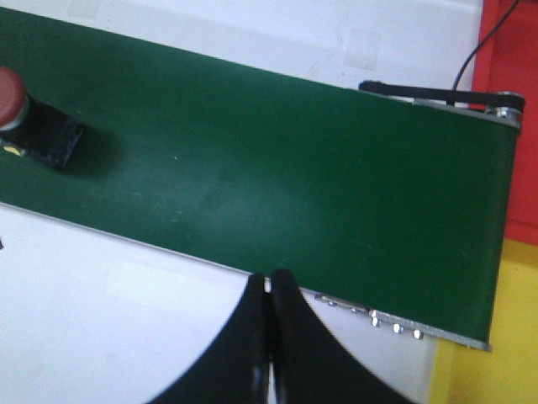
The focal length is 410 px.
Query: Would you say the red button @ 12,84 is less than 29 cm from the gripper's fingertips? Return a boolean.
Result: True
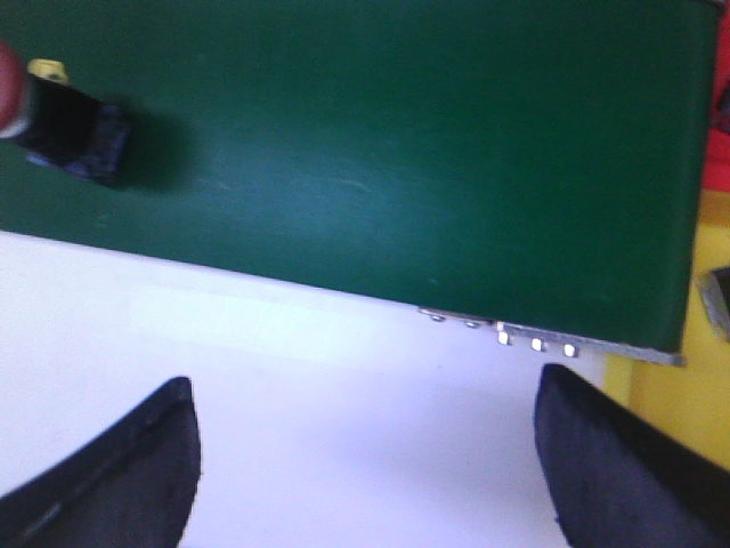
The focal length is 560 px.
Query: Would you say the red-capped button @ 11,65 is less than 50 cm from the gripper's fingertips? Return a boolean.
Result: True
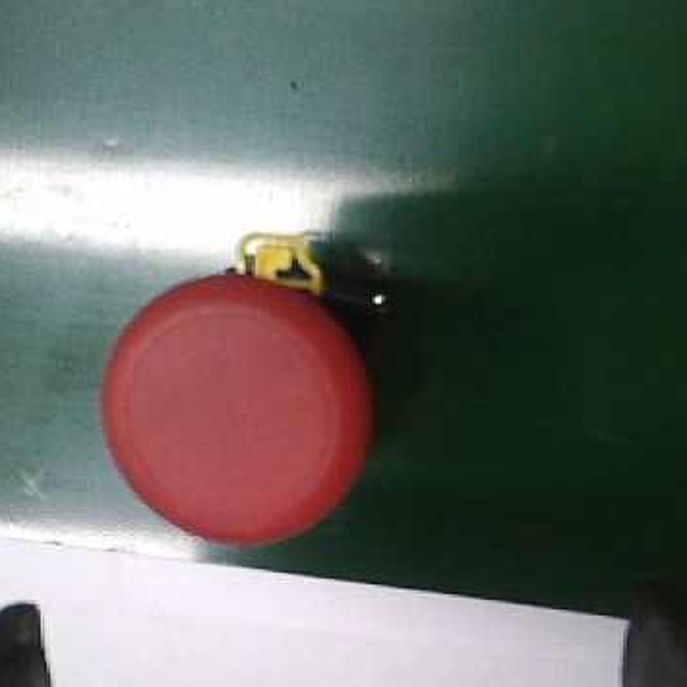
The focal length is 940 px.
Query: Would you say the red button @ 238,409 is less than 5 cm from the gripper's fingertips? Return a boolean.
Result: True
